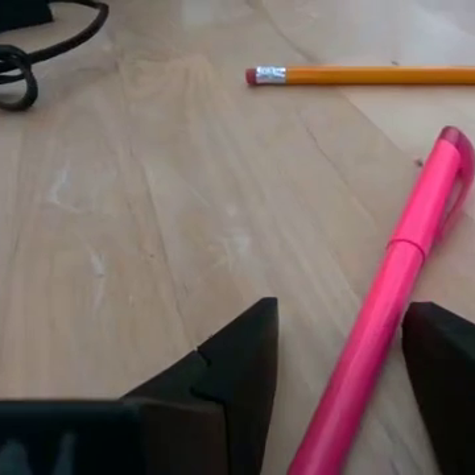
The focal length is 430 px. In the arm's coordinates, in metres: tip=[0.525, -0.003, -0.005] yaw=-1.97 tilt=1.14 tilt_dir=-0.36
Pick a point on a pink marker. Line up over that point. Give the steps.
Pink marker: pixel (404, 251)
Where the gripper would land: (340, 311)
Offset right in the picture ~ 0.018 m
Offset up in the picture ~ 0.012 m
Picture right, in the arm's axes = (cos(yaw), sin(yaw)) = (cos(-1.97), sin(-1.97)) = (-0.389, -0.921)
Picture up, in the arm's axes = (-sin(yaw), cos(yaw)) = (0.921, -0.389)
Move = offset right * picture right + offset up * picture up = 0.018 * (-0.389, -0.921) + 0.012 * (0.921, -0.389) = (0.004, -0.021) m
Goal = tip + move = (0.525, -0.003) + (0.004, -0.021) = (0.529, -0.024) m
Length of the move = sqrt(0.004**2 + (-0.021)**2) = 0.021 m
Lined up before moving (within 0.02 m)? 0.021 >= 0.02, so no
